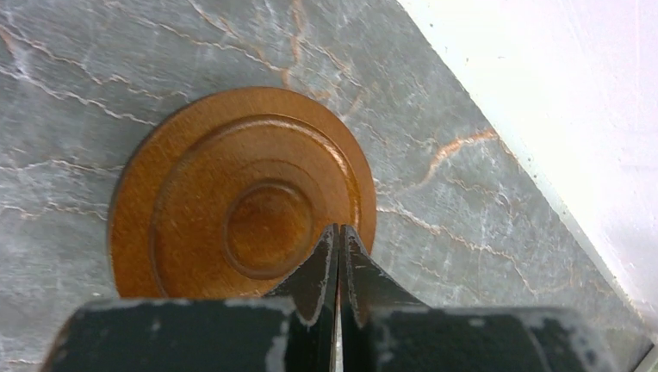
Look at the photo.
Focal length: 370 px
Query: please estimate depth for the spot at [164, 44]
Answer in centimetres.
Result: approx. 12.7 centimetres
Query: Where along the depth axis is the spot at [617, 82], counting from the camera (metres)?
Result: approx. 0.207 metres
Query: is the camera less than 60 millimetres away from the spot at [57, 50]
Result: no
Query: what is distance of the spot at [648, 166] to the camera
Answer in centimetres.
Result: approx. 26.0 centimetres
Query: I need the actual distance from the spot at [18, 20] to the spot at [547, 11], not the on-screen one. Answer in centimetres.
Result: approx. 22.1 centimetres
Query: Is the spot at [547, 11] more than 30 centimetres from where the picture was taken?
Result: no
